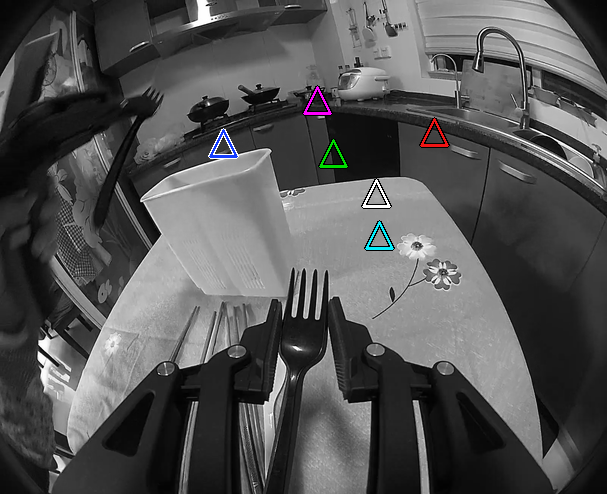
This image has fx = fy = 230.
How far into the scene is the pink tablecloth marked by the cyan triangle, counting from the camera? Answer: 0.323 metres.
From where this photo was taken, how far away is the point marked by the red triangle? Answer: 0.619 metres.
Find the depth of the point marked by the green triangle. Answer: 1.373 metres.
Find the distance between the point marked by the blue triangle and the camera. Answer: 1.347 metres.
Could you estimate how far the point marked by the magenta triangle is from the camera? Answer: 1.585 metres.
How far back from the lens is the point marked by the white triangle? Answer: 0.419 metres.
